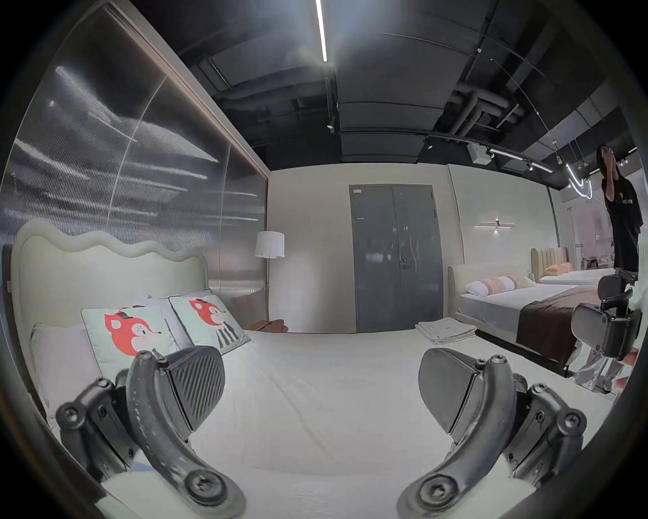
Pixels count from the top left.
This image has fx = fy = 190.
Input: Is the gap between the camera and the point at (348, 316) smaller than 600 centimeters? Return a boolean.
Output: true
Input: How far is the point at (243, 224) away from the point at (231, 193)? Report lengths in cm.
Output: The distance is about 43.8 centimeters.
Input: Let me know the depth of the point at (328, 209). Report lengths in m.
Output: Depth: 2.945 meters.
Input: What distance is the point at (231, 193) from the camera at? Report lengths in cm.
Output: About 201.8 centimeters from the camera.
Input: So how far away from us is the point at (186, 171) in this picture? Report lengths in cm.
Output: It's about 124.2 centimeters away.
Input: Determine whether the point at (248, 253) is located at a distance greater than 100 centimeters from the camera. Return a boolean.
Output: true
